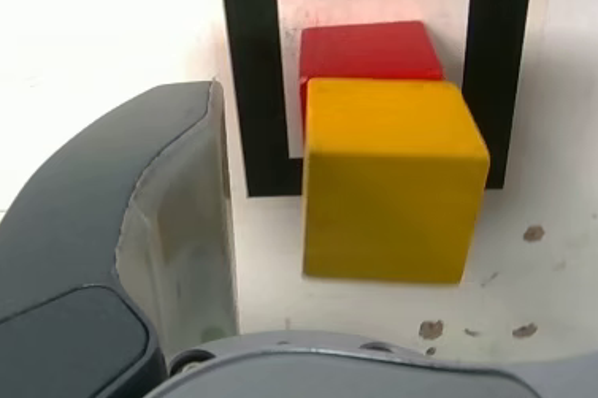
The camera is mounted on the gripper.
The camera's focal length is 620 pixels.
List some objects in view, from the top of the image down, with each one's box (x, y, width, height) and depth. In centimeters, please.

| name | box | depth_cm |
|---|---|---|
| red block | [298, 21, 146, 104] | 18.7 |
| yellow block | [303, 79, 186, 205] | 14.3 |

